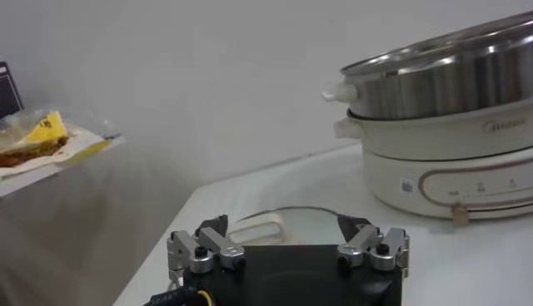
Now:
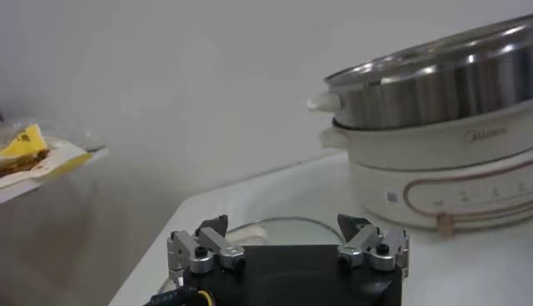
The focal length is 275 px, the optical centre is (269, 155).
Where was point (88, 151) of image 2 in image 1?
[106, 138]
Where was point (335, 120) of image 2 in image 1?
[350, 110]
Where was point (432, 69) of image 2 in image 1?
[451, 60]
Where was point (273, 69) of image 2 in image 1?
[286, 60]
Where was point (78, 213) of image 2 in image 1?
[93, 200]
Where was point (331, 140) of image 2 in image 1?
[345, 130]
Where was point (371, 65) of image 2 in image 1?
[388, 56]
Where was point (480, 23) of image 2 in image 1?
[500, 15]
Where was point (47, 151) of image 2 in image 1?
[66, 138]
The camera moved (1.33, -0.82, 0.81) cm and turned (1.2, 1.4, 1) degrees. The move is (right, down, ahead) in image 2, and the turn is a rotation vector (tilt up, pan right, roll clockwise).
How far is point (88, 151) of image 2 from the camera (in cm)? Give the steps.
Same point in image 1: (106, 138)
Lens distortion: small
Corrected for the turn = (106, 138) rotated by (-1.2, -1.4, -1) degrees = (97, 147)
Parallax in x = 97 - 88 = 9 px, too small to triangulate
Estimated depth ≈ 57.8 cm
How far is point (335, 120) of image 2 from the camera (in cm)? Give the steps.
Same point in image 1: (350, 110)
Lens distortion: small
Corrected for the turn = (350, 110) rotated by (-1.2, -1.4, -1) degrees = (342, 115)
Parallax in x = 342 - 335 = 7 px, too small to triangulate
Estimated depth ≈ 44.9 cm
